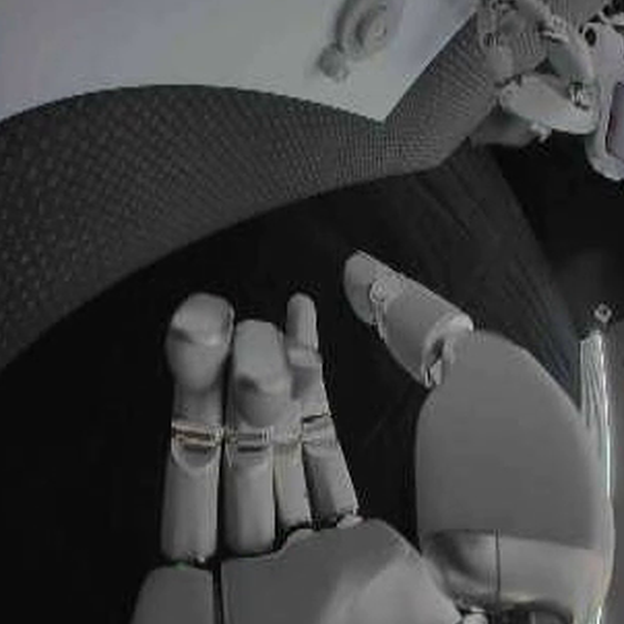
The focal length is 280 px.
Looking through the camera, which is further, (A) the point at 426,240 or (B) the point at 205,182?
(A) the point at 426,240

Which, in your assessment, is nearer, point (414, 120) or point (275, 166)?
point (275, 166)

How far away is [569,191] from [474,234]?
1.22m

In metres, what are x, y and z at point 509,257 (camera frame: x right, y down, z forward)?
(1.262, -0.330, 1.516)

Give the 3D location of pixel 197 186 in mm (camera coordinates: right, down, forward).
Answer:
(-106, -92, 241)

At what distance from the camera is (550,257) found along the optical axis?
1.86 m

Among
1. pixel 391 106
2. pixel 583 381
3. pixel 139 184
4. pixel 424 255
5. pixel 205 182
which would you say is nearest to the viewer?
pixel 139 184

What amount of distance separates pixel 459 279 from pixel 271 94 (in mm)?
1234

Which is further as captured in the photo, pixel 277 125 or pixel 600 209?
pixel 600 209

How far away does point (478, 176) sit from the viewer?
159.1cm

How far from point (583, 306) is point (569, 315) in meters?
0.16

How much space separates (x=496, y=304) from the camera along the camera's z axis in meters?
1.31

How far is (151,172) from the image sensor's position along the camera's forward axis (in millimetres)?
192

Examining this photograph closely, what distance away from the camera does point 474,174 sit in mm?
1573

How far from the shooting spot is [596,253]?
1.52 m

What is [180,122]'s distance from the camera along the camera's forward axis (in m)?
0.18

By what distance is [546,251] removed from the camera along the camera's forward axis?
1.88 meters

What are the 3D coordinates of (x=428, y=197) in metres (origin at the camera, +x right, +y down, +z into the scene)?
(0.556, -0.470, 1.265)

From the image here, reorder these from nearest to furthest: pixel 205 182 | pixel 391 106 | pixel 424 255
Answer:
pixel 205 182 → pixel 391 106 → pixel 424 255

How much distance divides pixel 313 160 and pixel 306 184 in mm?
46

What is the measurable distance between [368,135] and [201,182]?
0.785ft

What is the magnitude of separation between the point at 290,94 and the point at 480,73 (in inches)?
14.84

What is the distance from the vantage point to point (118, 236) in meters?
0.21
